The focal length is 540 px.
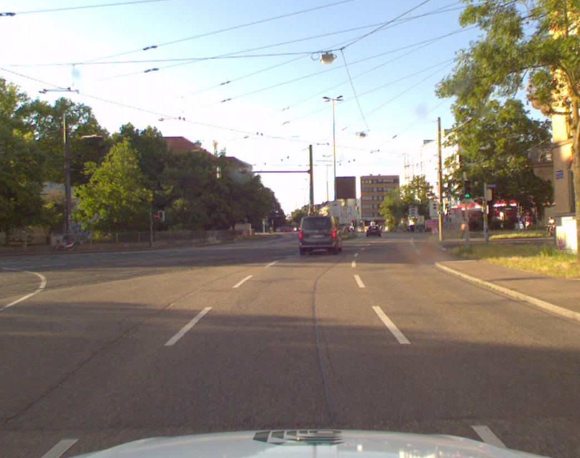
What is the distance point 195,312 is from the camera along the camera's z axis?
367 inches

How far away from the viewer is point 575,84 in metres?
13.3

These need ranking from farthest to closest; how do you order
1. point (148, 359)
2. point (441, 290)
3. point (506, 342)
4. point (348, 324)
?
point (441, 290)
point (348, 324)
point (506, 342)
point (148, 359)

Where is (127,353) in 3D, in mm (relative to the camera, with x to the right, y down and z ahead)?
(-1918, 1449, 6384)

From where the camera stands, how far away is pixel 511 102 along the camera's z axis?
17.5 metres

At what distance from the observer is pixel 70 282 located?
567 inches

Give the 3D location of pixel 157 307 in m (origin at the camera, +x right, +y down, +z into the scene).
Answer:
(-2.40, 1.40, 9.78)

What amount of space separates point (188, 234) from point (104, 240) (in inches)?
528

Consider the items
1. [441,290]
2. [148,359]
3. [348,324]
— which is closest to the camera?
[148,359]

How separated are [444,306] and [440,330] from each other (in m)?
2.13

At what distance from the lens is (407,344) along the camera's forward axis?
6565mm

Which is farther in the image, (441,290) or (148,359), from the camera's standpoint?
(441,290)

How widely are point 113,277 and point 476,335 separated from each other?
457 inches

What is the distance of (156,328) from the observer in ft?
25.8

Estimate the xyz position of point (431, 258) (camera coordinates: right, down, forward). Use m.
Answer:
(5.65, 1.15, 21.56)

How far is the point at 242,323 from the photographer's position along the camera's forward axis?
826cm

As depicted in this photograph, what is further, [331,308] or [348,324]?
[331,308]

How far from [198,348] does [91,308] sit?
4008 millimetres

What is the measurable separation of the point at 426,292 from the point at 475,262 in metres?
6.92

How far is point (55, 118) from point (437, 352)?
8046 centimetres

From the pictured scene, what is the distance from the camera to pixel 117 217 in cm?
4496

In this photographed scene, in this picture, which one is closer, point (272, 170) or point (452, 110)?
point (452, 110)

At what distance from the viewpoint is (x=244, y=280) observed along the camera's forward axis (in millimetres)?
14069
